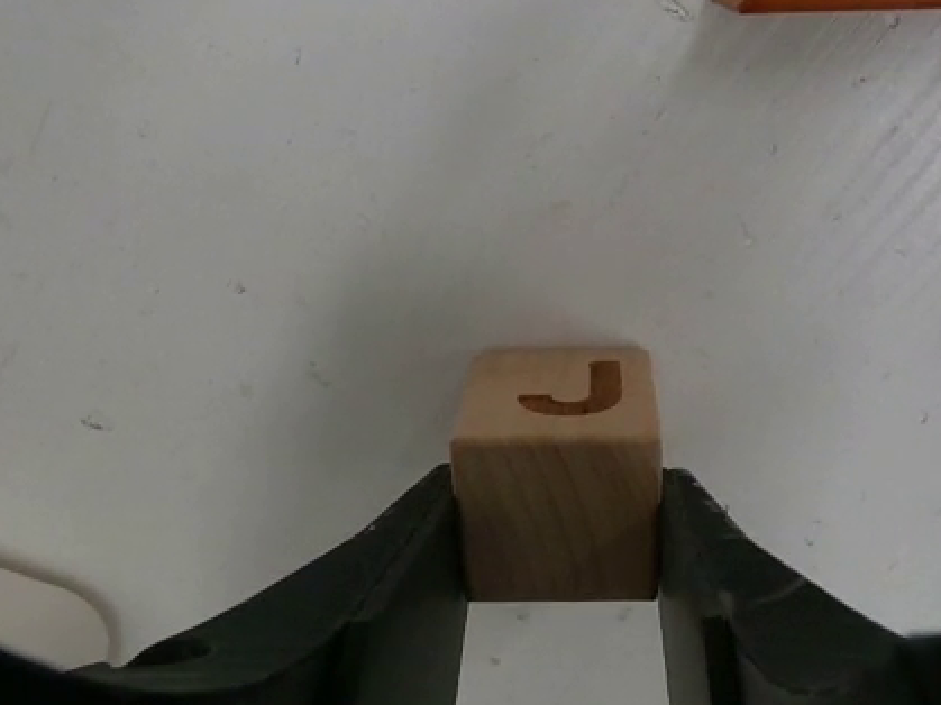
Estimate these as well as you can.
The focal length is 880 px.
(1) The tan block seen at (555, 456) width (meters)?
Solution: 0.029
